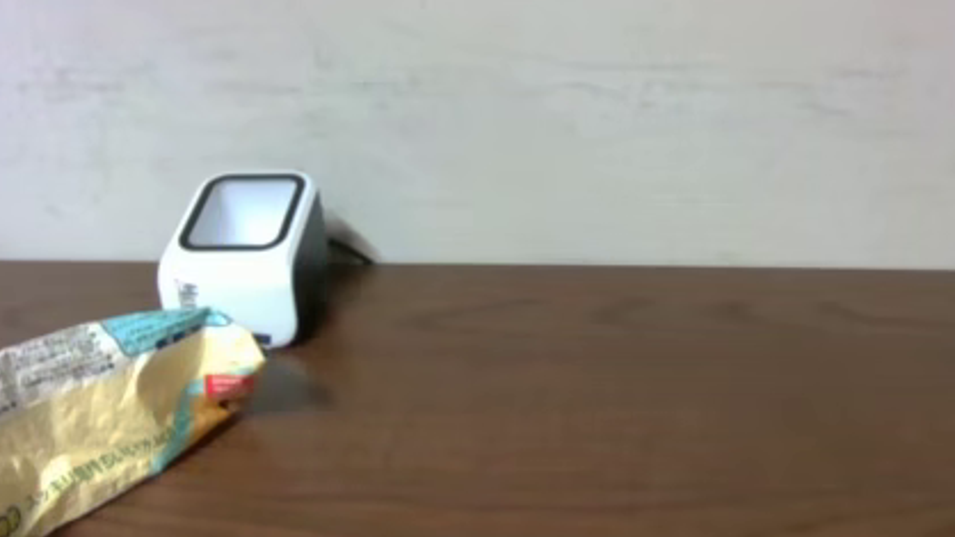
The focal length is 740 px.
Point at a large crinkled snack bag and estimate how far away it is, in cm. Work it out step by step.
Pixel: (71, 414)
Opposite edges: (5, 349), (85, 511)
Size in the image = √((85 − 5)² + (511 − 349)²) = 181 px
Physical size ≈ 8.2 cm
Depth = focal length × physical size ÷ size in the image = 740 × 8.2 ÷ 181 = 33.5 cm
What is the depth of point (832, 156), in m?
0.554
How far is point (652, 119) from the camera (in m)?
0.546
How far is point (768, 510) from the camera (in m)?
0.353
